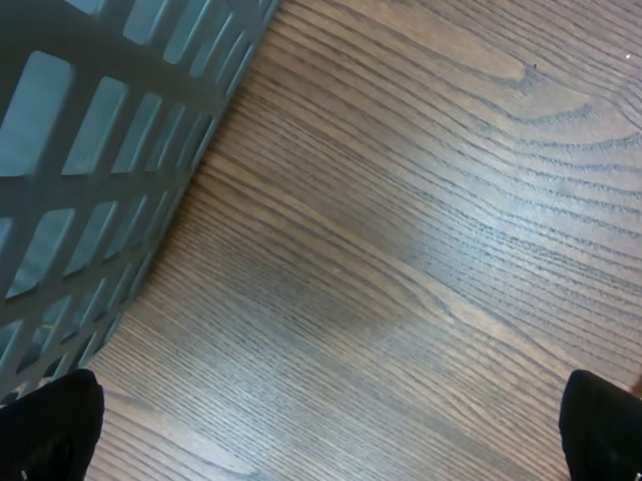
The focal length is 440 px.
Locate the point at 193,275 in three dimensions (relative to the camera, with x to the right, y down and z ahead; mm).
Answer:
(-76, 21, 261)

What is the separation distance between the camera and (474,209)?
9.42 inches

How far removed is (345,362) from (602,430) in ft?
0.63

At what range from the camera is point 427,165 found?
239 millimetres

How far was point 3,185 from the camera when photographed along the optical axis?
9.7cm

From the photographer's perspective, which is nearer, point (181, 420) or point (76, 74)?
point (76, 74)

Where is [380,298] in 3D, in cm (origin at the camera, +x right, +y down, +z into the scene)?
(3.4, 3.4, 25.1)

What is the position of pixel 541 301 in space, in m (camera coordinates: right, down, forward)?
(0.124, 0.034, 0.242)

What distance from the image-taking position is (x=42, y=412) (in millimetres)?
77

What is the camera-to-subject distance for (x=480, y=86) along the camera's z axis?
0.757 ft

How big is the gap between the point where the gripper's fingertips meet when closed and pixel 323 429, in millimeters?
188

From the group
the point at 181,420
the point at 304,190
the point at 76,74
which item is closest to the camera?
the point at 76,74

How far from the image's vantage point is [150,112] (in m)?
0.16

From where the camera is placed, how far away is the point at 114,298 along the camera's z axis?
21.7 cm

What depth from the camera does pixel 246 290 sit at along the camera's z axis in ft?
0.85

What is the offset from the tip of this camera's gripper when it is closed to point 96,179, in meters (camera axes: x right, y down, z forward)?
(-0.073, -0.054, 0.045)

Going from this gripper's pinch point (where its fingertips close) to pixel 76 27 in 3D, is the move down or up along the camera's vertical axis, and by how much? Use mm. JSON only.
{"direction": "up", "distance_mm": 82}

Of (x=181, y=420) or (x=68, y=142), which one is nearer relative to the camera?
(x=68, y=142)

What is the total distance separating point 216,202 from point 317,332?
0.10 meters

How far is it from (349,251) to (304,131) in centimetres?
7.2

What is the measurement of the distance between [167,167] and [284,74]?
8.8 cm

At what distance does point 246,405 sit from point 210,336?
0.160ft

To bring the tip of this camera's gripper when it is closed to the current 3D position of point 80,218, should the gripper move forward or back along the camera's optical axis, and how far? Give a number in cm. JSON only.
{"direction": "forward", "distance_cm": 4.6}

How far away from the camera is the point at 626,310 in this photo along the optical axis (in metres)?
0.24

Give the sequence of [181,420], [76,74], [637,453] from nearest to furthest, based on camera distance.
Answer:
[637,453] → [76,74] → [181,420]

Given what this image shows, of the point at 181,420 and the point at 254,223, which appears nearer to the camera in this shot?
the point at 254,223

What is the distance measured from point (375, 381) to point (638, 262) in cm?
16.1
